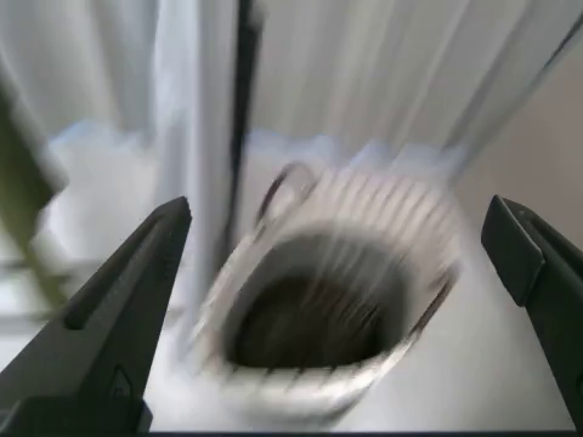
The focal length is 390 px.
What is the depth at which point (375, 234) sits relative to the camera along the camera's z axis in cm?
90.4

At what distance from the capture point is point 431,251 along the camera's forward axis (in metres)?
0.83

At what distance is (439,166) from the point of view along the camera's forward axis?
1.55m

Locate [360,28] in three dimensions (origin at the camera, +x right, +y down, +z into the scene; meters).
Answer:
(0.207, -0.566, 1.148)

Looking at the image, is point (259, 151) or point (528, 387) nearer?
point (528, 387)

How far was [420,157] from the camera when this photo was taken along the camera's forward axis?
1.56m

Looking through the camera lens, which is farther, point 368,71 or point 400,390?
point 368,71

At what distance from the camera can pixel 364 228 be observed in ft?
2.93

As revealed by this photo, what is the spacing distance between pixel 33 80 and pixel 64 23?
0.671 feet

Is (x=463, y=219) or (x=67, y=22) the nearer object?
(x=67, y=22)

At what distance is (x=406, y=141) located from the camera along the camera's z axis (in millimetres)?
1552

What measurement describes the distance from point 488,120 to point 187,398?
1.44 metres

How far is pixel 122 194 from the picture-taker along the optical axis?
1.20 m

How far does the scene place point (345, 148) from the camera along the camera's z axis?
5.004ft

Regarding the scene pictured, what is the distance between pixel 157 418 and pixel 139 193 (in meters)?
0.65

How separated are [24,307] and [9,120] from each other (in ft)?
1.80

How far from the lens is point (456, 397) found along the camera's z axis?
98.4 cm

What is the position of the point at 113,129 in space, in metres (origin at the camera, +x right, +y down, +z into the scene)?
(-0.602, -0.305, 1.351)

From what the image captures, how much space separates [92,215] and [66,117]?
0.40 metres

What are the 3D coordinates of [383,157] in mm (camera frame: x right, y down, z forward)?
(365, -243, 1528)

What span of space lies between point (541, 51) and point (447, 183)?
541 millimetres
